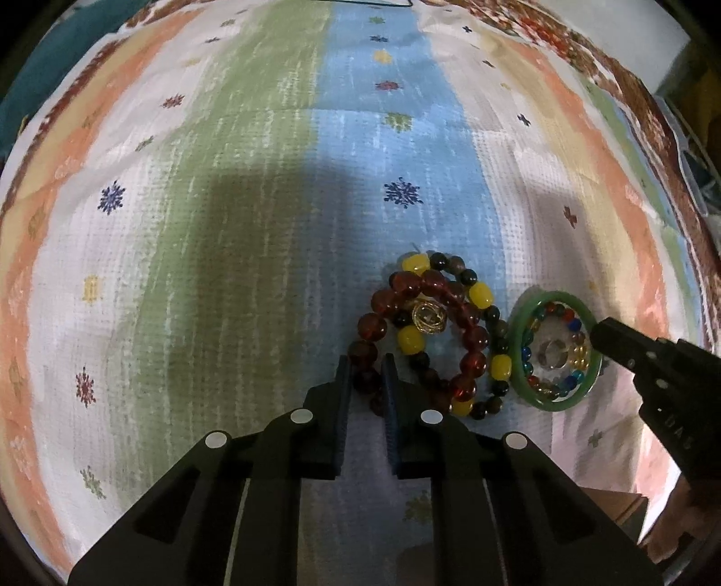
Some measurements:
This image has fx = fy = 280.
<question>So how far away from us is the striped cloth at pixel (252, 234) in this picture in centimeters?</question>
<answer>Maybe 12.9 cm.</answer>
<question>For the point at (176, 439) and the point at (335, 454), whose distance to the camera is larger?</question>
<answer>The point at (176, 439) sits farther back.</answer>
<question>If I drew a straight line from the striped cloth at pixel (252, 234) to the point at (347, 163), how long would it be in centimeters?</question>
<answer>Looks like 6.8 cm.</answer>
